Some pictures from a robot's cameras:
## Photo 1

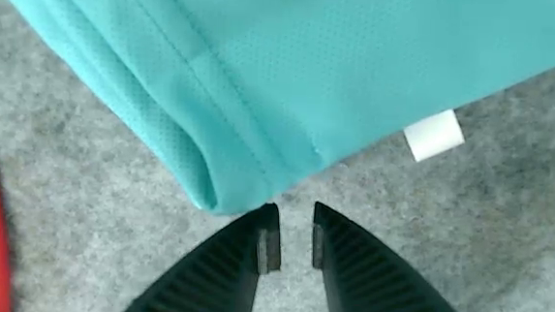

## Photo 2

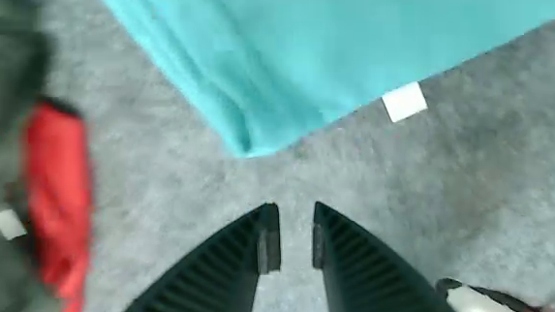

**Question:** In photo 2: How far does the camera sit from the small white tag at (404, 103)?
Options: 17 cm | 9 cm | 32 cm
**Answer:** 17 cm

